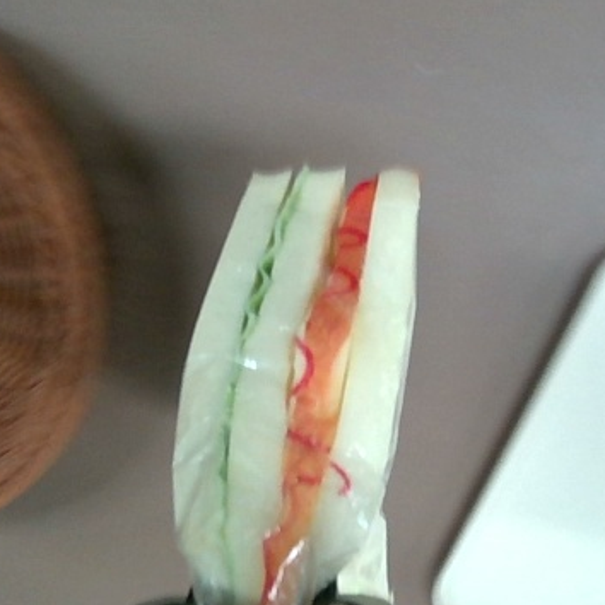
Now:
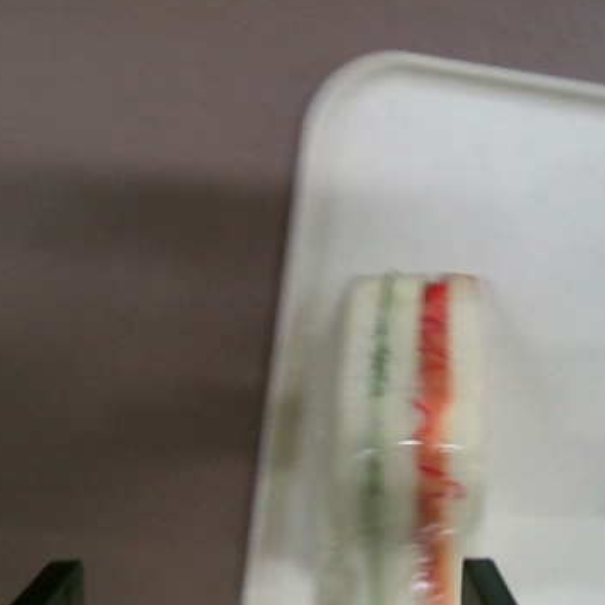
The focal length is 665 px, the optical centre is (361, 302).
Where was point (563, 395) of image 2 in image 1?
out of view
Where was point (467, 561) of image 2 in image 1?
on the gripper
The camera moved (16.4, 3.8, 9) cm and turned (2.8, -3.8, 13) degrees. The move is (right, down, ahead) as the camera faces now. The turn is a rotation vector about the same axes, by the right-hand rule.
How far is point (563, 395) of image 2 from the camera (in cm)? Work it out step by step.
Match in image 1: out of view, so can't triangulate
Depth ~ 27.7 cm
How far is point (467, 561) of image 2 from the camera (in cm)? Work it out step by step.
Match in image 1: it moves with the camera, so can't triangulate
Depth ~ 14.3 cm
